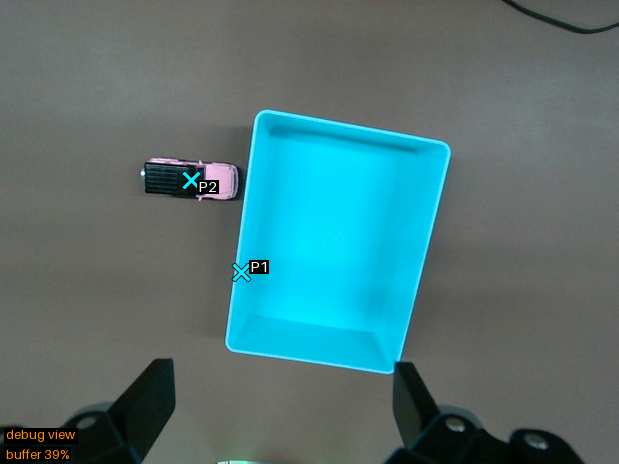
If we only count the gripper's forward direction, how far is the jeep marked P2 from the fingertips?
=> The fingertips would come level with the jeep marked P2 after a forward move of 0.355 meters.
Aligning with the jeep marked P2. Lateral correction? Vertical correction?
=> The gripper is lined up with the jeep marked P2 once it moves 0.149 meters to the left and 0.091 meters up.
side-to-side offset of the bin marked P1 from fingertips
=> For the fingers to line up with the bin marked P1, the hand should shift 0.082 meters to the left.
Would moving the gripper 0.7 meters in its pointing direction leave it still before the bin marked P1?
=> no
